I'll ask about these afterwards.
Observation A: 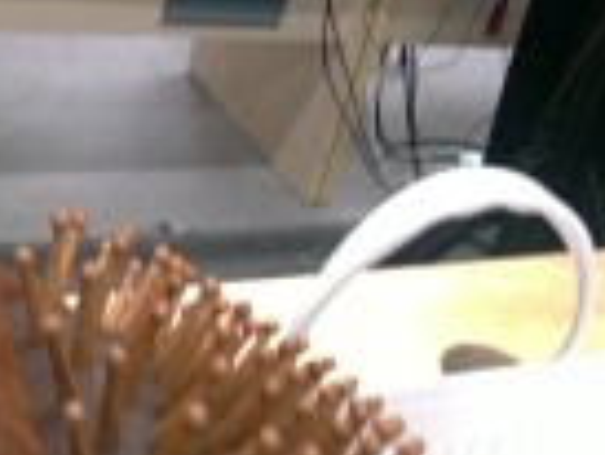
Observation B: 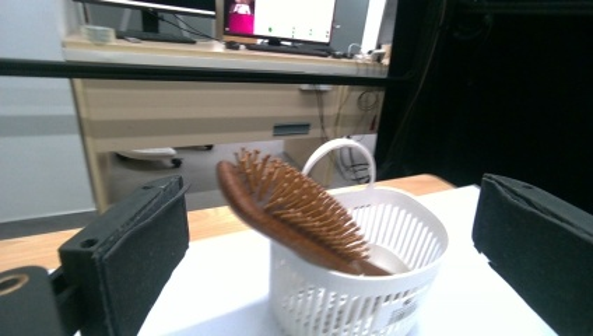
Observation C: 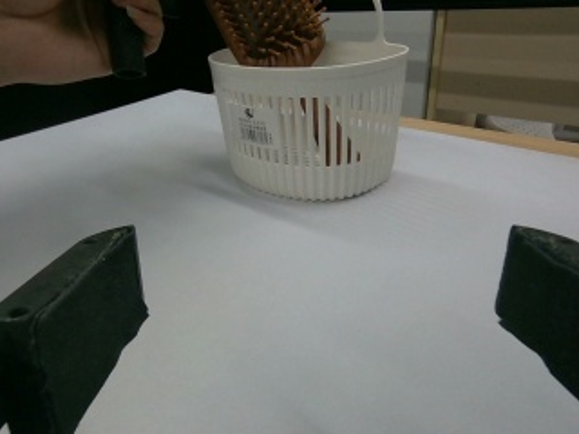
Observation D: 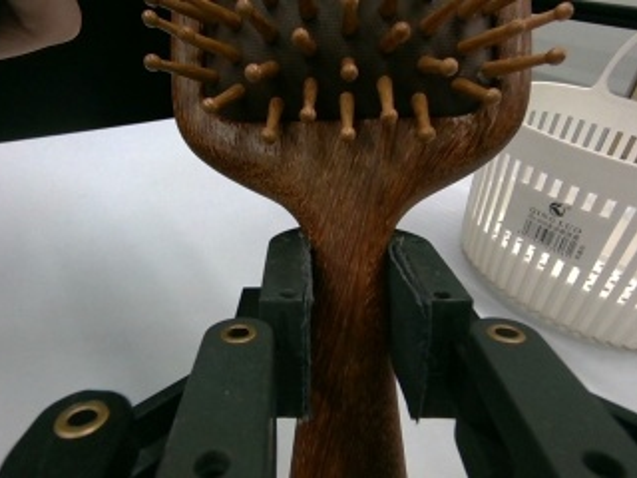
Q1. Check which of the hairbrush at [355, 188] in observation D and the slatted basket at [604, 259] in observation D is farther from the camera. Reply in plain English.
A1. The slatted basket is the more distant one.

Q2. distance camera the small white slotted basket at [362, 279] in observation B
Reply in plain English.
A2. Around 0.20 m.

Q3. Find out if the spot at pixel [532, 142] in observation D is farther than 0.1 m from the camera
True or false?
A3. True.

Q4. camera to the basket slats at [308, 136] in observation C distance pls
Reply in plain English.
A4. I'd say 0.27 m.

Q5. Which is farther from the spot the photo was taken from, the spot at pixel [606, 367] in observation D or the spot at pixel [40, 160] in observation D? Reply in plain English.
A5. The spot at pixel [40, 160] in observation D is further.

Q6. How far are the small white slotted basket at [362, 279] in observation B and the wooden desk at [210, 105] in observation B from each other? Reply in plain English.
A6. I'd say 1.28 m.

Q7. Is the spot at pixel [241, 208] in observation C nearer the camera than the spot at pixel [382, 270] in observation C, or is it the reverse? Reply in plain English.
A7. Closer: the spot at pixel [382, 270] in observation C

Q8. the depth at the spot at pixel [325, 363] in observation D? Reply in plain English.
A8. 0.08 m.

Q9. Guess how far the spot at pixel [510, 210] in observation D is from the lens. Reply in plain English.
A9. Close to 0.24 m.

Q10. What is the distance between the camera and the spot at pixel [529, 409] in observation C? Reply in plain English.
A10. It's 0.15 m away.

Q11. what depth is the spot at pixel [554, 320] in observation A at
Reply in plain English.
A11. I'd estimate 0.50 m.

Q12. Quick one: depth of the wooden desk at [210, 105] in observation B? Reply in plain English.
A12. About 1.35 m from the camera.

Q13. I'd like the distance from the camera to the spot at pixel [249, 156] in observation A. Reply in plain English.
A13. Its depth is about 1.89 m.

